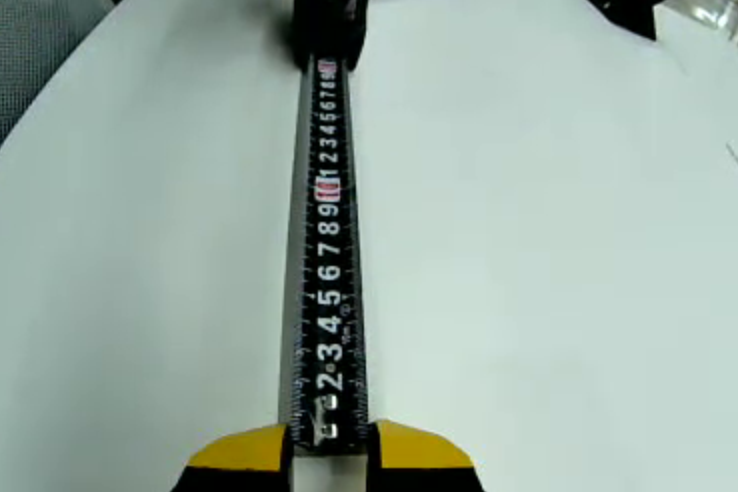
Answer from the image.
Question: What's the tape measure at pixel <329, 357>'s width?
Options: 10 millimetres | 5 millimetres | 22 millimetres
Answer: 22 millimetres

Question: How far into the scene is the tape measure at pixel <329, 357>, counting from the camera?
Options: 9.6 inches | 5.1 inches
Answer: 5.1 inches

